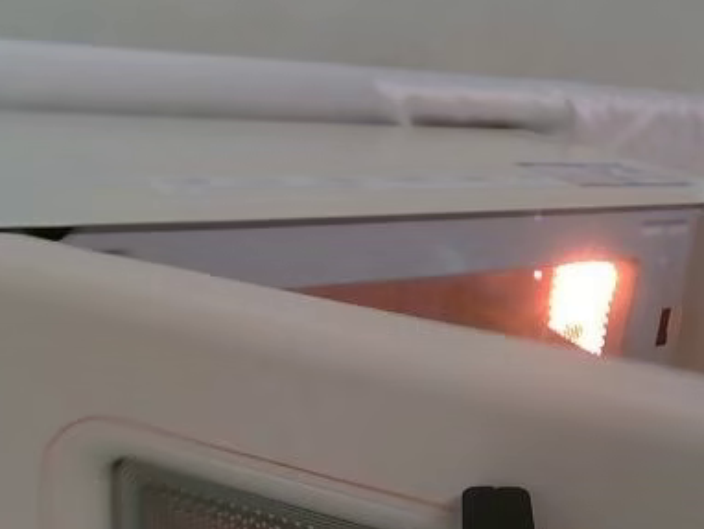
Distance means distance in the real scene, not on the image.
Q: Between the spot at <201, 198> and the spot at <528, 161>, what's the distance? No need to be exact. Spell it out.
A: Twenty-four centimetres
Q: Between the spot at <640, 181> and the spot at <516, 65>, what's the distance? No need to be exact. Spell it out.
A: Forty-one centimetres
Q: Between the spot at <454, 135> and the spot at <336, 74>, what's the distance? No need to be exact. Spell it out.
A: Ten centimetres
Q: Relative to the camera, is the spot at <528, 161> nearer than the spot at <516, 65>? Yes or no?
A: Yes
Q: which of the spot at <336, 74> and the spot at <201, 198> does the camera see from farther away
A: The spot at <336, 74>
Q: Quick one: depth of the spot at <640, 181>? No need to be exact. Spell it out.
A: Forty-two centimetres
